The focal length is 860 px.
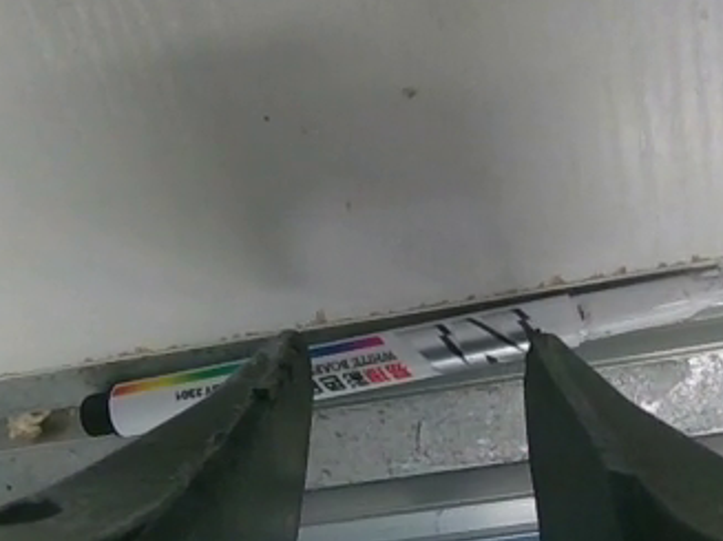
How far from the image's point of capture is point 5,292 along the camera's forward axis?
0.17m

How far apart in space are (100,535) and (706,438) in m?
0.14

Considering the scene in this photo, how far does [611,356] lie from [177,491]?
0.11m

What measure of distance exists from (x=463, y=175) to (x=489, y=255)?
1.6cm

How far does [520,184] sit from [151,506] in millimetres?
92

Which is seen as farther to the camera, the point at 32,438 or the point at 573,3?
the point at 32,438

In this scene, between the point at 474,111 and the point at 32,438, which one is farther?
the point at 32,438

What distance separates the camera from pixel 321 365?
16.8 centimetres

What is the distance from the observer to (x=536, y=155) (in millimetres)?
147

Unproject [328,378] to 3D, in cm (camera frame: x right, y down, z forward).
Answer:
(-0.6, 2.1, 16.9)

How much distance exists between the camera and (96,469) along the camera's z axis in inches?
3.65

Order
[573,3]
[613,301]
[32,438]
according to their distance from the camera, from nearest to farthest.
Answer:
[573,3] → [613,301] → [32,438]

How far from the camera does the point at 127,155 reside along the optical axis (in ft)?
0.51

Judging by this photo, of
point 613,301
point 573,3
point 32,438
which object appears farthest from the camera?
point 32,438

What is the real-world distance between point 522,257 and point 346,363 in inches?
1.59

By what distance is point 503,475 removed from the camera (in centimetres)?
18.2

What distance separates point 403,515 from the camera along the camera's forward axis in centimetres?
18.9

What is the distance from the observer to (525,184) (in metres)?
0.15

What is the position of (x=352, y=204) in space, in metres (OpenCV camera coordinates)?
(-0.001, -0.012, 0.155)

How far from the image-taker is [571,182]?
0.15 meters

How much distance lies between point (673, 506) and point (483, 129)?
0.275ft

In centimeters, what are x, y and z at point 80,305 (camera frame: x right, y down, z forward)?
(-5.4, 0.7, 17.1)

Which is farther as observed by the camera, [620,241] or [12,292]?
[12,292]
